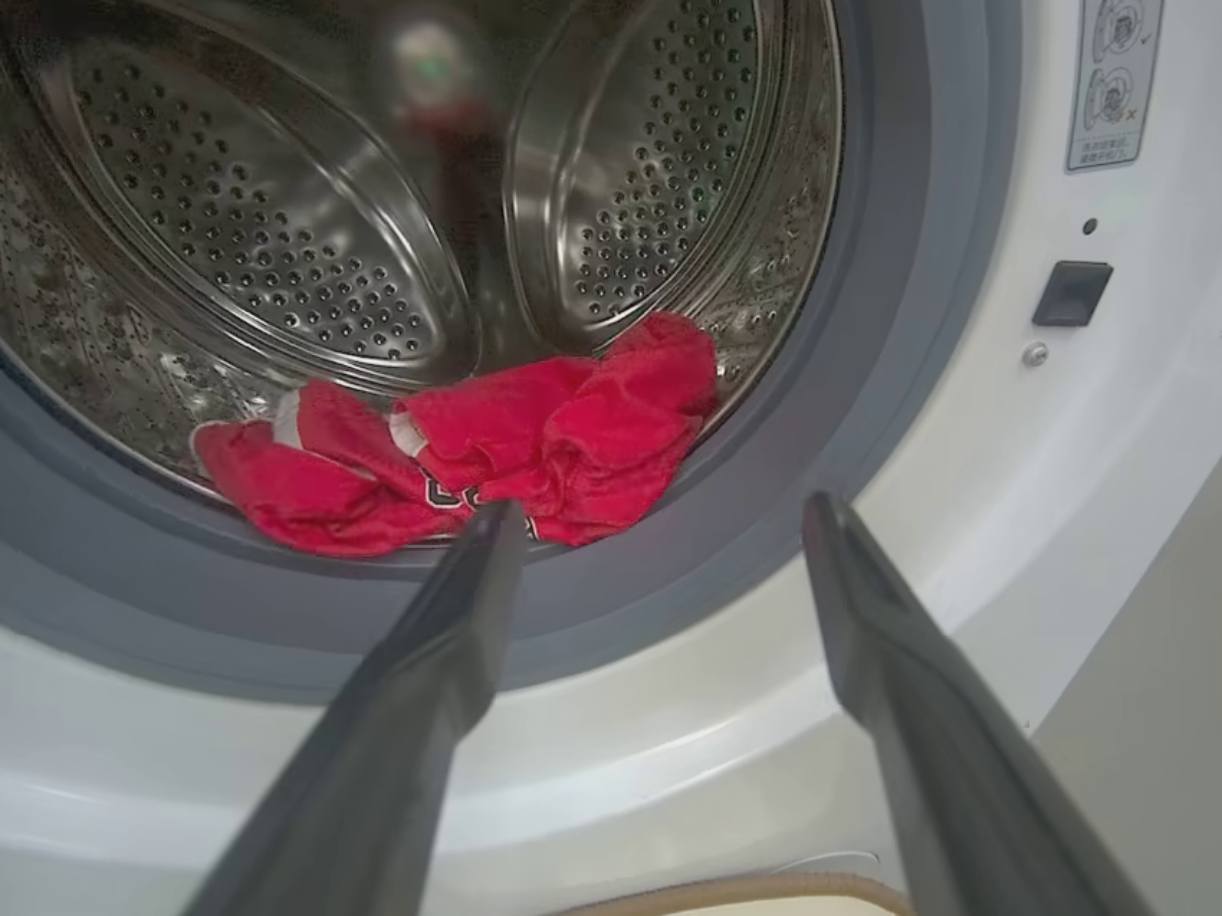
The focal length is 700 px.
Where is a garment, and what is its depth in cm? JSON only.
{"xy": [562, 433], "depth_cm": 29.8}
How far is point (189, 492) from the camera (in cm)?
28.4
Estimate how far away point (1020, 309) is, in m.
0.234
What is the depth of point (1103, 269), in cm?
23.0
